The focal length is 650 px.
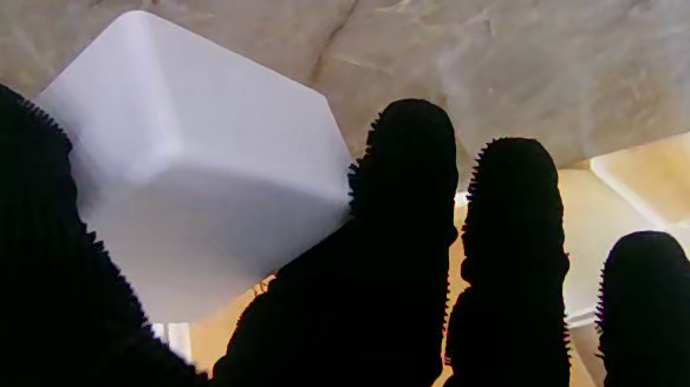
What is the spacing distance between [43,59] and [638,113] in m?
0.249

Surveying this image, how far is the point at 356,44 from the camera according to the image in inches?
7.46

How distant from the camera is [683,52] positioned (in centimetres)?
25.0

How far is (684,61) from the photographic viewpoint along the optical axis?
0.843 feet

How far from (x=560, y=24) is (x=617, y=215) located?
0.446ft

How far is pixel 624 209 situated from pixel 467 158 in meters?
0.087

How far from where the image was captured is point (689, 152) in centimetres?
32.8

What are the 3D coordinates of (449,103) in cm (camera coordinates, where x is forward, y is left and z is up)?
(23.7, -3.9, 3.4)

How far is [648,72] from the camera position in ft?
0.845

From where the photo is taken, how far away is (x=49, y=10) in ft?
0.479

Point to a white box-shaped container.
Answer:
(195, 169)

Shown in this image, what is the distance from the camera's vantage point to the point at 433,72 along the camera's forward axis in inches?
8.45

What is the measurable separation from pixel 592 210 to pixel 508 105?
0.094 metres

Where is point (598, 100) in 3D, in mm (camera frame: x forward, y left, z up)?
(269, -106, 39)

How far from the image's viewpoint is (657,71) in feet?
0.851
